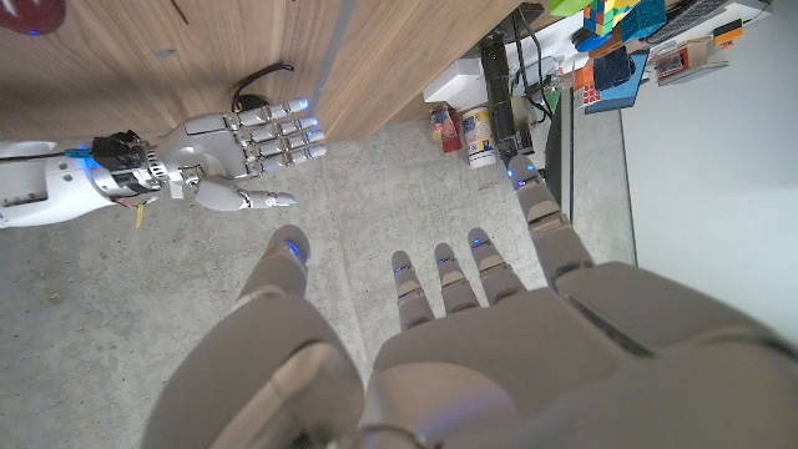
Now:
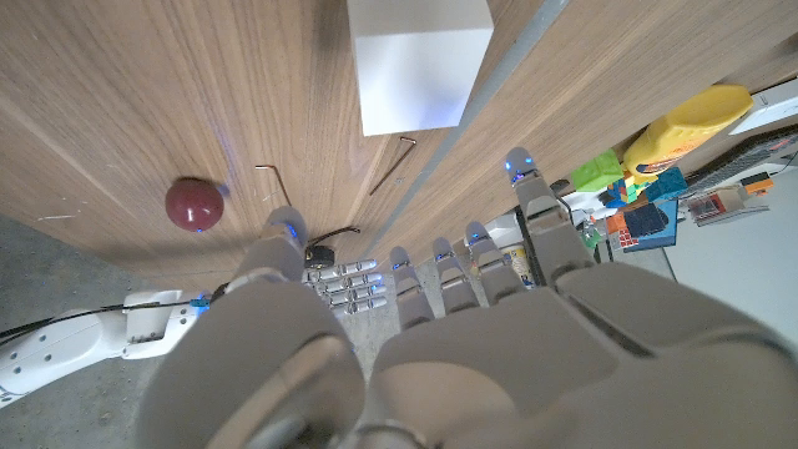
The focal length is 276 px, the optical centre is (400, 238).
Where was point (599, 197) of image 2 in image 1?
[572, 37]
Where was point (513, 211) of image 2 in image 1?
[477, 48]
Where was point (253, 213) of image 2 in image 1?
[129, 26]
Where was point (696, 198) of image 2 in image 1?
[666, 53]
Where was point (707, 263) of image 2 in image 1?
[655, 127]
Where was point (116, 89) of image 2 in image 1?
out of view
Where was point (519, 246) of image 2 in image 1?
[483, 108]
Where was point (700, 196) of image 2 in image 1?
[670, 50]
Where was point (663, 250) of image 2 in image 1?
[620, 112]
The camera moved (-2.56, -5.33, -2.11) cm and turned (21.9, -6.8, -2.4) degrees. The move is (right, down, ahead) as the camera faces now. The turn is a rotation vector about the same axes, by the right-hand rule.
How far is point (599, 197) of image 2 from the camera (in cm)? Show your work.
Same point in image 1: (572, 37)
Lens distortion: small, but non-square pixels can throw off triangulation
Depth ≈ 76.1 cm
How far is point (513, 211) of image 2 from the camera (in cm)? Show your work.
Same point in image 1: (477, 48)
Lens distortion: small, but non-square pixels can throw off triangulation
Depth ≈ 69.7 cm
